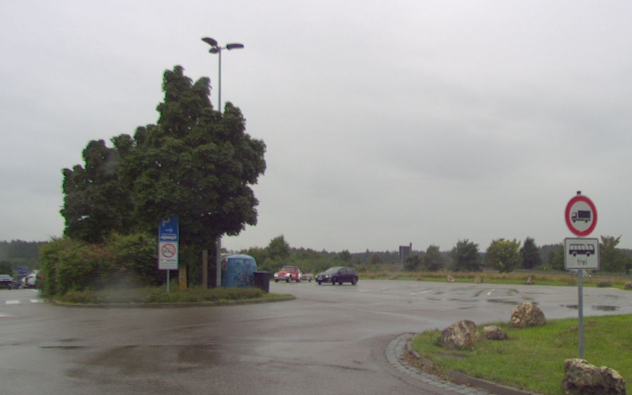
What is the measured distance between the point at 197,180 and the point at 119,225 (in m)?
11.2

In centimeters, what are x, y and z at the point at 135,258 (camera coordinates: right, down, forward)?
(-715, 242, 2459)

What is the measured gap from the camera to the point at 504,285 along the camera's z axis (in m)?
54.1

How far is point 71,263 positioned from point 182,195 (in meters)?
6.01

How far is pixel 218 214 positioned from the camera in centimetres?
2099

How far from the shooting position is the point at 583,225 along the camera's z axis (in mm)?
8011

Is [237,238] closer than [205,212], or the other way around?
[205,212]

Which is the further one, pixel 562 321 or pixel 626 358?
pixel 562 321

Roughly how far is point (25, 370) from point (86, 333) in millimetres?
4753

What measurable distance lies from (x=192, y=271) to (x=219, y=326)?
38.1 feet

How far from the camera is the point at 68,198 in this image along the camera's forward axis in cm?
2930

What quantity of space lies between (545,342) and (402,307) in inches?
366

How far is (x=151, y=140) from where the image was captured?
69.4 ft

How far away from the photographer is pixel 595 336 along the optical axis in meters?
10.3

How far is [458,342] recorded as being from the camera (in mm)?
9238

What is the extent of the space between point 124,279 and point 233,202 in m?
5.50

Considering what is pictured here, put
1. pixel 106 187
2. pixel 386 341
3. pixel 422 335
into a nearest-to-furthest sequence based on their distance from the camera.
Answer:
pixel 386 341 → pixel 422 335 → pixel 106 187

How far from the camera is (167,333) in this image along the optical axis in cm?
1256

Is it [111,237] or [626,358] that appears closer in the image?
[626,358]

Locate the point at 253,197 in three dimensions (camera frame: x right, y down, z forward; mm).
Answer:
(-2322, 24, 22999)

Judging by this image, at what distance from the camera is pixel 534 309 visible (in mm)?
11682

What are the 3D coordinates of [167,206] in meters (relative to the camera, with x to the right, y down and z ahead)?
(-4.73, 0.32, 19.88)

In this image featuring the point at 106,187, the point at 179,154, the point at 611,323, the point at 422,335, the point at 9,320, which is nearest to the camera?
the point at 422,335
